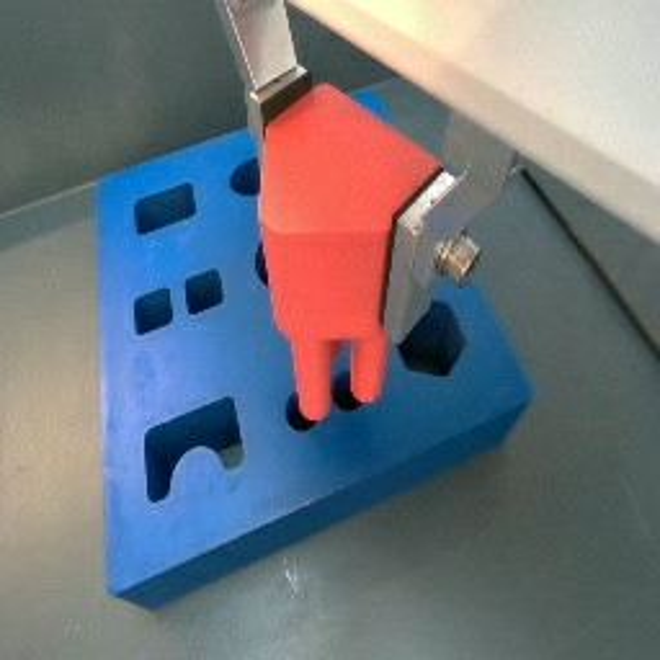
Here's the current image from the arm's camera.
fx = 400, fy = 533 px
Prompt: How far is the point at column 369, row 542 from me, looking through this camera? Reply in plain English.
Response: From the viewpoint of this photo, the point at column 369, row 542 is 23.7 cm away.

Prompt: How far is the point at column 377, row 377 from me, looking through this camera? Reply in plain English.
Response: From the viewpoint of this photo, the point at column 377, row 377 is 17.4 cm away.

Prompt: How far is the point at column 576, row 470 from me, looking through this camera? Reply in plain English.
Response: From the viewpoint of this photo, the point at column 576, row 470 is 24.9 cm away.

Prompt: How far is the point at column 364, row 470 from me, looking through this camera? Reply in plain English.
Response: From the viewpoint of this photo, the point at column 364, row 470 is 20.5 cm away.

Prompt: How far is the point at column 55, row 496 from me, looking through this camera? Reply in plain English.
Response: From the viewpoint of this photo, the point at column 55, row 496 is 25.6 cm away.

